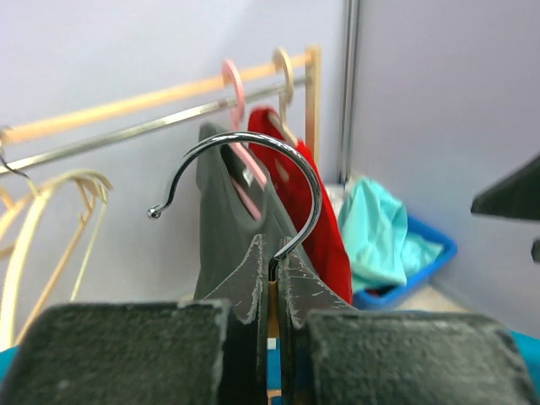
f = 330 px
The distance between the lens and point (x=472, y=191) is 0.74 m.
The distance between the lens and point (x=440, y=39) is 0.68 m.
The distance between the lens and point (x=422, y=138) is 0.80 m.
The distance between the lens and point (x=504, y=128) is 0.64 m.
